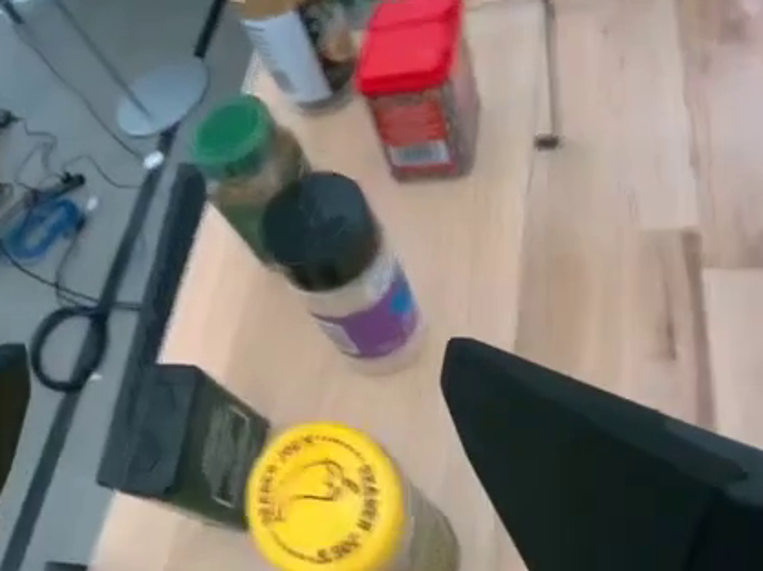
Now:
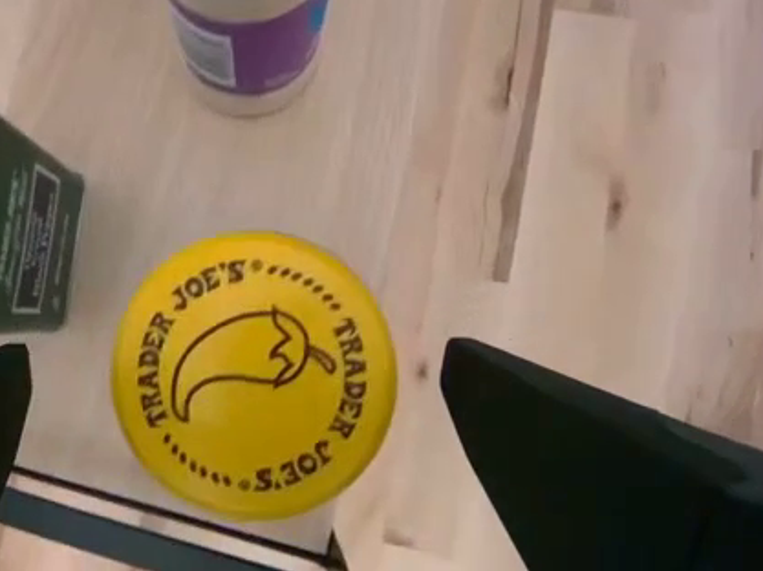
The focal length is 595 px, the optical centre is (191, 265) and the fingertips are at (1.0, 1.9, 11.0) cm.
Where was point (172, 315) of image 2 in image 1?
[277, 465]
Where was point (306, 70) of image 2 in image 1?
[411, 341]
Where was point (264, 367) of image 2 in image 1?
[322, 490]
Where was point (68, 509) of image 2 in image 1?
out of view
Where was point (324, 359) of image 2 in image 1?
[353, 486]
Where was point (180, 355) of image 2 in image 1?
[280, 486]
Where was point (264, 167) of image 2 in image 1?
[396, 408]
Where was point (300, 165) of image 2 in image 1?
[423, 405]
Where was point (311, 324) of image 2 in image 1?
[346, 468]
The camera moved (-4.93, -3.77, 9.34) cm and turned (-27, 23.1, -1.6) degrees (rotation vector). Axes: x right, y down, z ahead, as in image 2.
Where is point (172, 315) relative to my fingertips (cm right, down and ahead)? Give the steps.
Same point in image 1: (277, 465)
Lens distortion: small
Corrected for the turn = (277, 465) rotated by (27, -23.1, 1.6) degrees = (28, 173)
Disparity in x = 28 - 172 = -144 px
Pixels from centre = 28 - 191 = -163 px
Depth = (focal length × move right - pixels from centre × move ahead) / disparity = (595 × (-4.93) - (-163) × 9.34) / (-144) = (-2933.35 - (-1522.42)) / (-144) = -1410.93 / (-144) = 9.8 cm
Right of the camera = (x - centre x) × depth / focal length = (172 - 191) × 9.8 / 595 = -0.3 cm
Down from the camera = (y - centre y) × depth / focal length = (315 - 265) × 9.8 / 595 = 0.8 cm
From the fingertips = (right, down, depth) - fingertips = (-0.3, 0.8, 9.8) - (1.0, 1.9, 11.0) = (-1.3, -1.1, -1.2) cm
Between the fingers? maybe
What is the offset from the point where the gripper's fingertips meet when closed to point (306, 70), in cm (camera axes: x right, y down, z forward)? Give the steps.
Same point in image 1: (411, 341)
Lens distortion: small
Corrected for the turn = (411, 341) rotated by (27, -23.1, 1.6) degrees = (164, 55)
Disparity in x = 164 - 306 = -142 px
Pixels from centre = 164 - 191 = -27 px
Depth = (focal length × move right - pixels from centre × move ahead) / disparity = (595 × (-4.93) - (-27) × 9.34) / (-142) = (-2933.35 - (-252.18)) / (-142) = -2681.17 / (-142) = 18.9 cm
Right of the camera = (x - centre x) × depth / focal length = (306 - 191) × 18.9 / 595 = 3.7 cm
Down from the camera = (y - centre y) × depth / focal length = (70 - 265) × 18.9 / 595 = -6.2 cm
From the fingertips = (right, down, depth) - fingertips = (3.7, -6.2, 18.9) - (1.0, 1.9, 11.0) = (2.7, -8.1, 7.9) cm
Between the fingers? no
